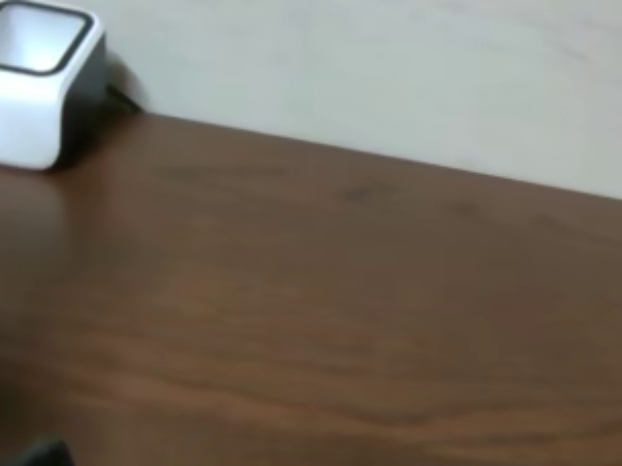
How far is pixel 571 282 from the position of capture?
1.471ft

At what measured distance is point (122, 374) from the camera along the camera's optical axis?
0.33 metres

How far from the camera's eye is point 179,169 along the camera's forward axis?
52.8 centimetres

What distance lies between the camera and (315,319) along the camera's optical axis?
383mm

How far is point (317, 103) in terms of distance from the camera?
591 millimetres

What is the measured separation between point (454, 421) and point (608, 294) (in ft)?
0.62

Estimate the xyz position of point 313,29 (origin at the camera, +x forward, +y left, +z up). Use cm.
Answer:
(56.4, -0.4, 16.9)

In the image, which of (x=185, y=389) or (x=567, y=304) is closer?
(x=185, y=389)

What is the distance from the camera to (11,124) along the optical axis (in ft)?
1.58

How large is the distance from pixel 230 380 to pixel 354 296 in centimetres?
10.4

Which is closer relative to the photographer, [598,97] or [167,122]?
[598,97]

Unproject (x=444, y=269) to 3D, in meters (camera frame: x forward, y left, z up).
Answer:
(0.444, -0.091, -0.025)

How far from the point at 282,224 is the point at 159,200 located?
0.286 feet

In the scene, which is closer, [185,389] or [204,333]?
[185,389]

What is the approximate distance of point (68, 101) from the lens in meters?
0.49

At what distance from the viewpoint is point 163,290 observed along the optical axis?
0.39 meters

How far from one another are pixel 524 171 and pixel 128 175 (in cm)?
33.5

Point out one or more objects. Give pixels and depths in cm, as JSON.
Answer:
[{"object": "pale wall", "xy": [579, 27], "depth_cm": 52.7}]
